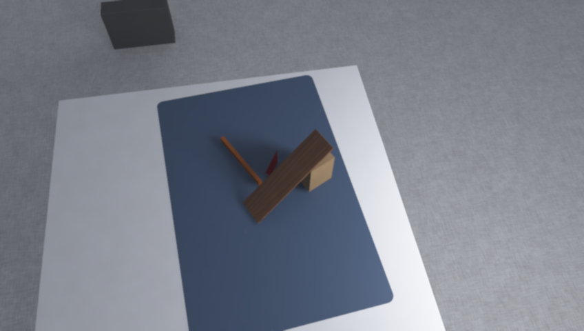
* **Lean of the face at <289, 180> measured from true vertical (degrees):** 58 degrees
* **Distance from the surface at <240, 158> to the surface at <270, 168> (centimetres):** 8.7 centimeters
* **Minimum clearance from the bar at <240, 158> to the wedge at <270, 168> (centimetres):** 2.5 centimeters
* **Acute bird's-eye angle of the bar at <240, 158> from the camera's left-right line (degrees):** 52 degrees
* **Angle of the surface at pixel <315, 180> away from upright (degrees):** 0 degrees
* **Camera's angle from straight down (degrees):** 32 degrees
